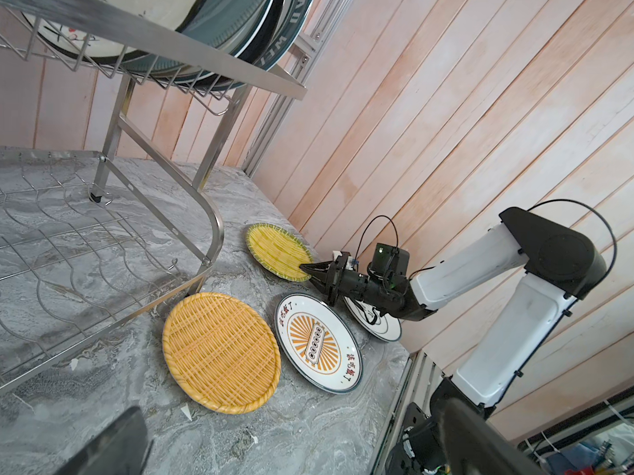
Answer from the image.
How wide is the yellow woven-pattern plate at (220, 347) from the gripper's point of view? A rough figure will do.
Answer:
Looks like 18cm.
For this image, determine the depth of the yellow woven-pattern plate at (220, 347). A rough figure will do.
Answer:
I'd estimate 44cm.
